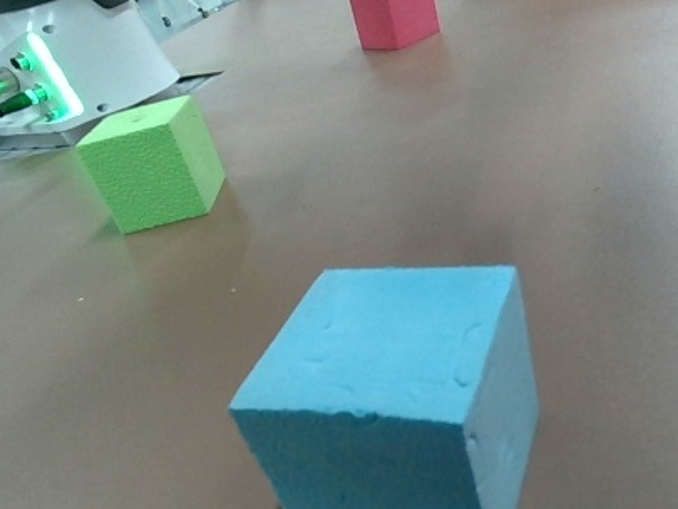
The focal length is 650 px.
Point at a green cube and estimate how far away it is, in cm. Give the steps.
Location: (151, 159)
Endpoints: (97, 189), (211, 143)
Apparent span = √((211 − 97)² + (189 − 143)²) = 123 px
Real span ≈ 7.8 cm
Distance from the camera = focal length × real span ÷ apparent span = 650 × 7.8 ÷ 123 = 41.2 cm
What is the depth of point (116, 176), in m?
0.399
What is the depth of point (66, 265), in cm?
40.5
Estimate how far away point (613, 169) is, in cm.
34.1
